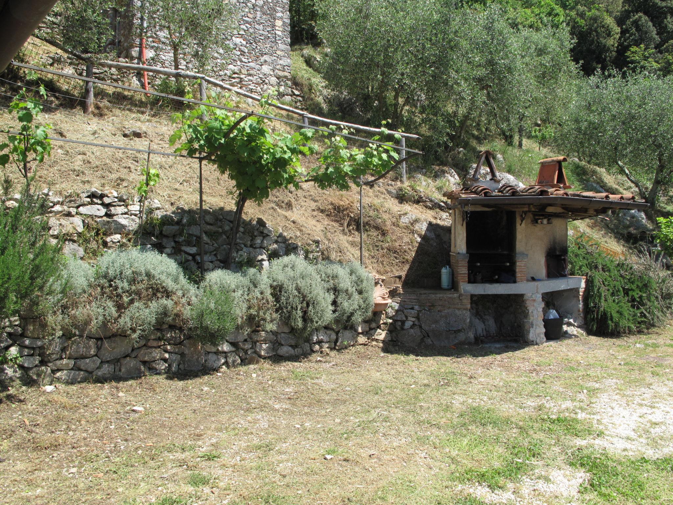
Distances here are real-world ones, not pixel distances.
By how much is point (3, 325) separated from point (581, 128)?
1905cm

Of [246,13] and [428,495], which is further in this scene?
[246,13]

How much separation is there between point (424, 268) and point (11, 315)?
7694mm

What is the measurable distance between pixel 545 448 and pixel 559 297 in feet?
21.1

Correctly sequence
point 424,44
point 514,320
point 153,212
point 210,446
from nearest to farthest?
point 210,446
point 153,212
point 514,320
point 424,44

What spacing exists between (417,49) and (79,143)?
9.84 metres

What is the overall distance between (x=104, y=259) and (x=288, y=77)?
462 inches

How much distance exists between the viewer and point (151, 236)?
7.53 metres

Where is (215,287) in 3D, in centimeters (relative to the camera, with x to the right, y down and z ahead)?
(-172, 49, 662)

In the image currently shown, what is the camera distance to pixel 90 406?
5.16 metres

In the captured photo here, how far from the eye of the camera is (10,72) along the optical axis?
984 centimetres

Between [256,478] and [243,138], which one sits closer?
[256,478]

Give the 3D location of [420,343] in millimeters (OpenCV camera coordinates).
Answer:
(1554, 1688, 8672)

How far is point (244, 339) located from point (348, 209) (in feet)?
15.5

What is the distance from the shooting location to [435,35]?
13766mm

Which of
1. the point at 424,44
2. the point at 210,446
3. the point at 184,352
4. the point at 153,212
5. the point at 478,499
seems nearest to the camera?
the point at 478,499

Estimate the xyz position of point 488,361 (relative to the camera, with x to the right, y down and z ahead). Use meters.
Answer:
(2.58, 1.84, 7.89)

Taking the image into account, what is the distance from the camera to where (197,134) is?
7.11 metres

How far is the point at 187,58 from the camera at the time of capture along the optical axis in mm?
13602

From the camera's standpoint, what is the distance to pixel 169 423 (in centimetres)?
501

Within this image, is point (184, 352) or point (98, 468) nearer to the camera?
point (98, 468)

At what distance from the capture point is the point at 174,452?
4426 mm

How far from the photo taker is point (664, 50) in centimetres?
2788
